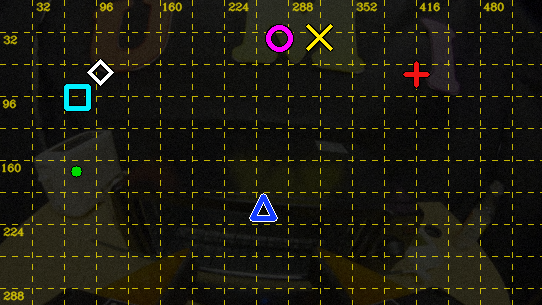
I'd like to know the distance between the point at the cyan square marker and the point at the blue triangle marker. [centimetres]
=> 74.2 cm
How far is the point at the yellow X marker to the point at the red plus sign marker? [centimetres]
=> 32.9 cm
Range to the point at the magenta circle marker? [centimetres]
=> 53.9 cm
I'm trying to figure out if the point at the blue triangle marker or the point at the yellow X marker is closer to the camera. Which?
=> The point at the blue triangle marker
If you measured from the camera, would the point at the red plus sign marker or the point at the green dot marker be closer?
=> The point at the green dot marker
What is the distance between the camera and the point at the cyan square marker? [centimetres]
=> 50.8 cm
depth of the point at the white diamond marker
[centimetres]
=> 50.1 cm
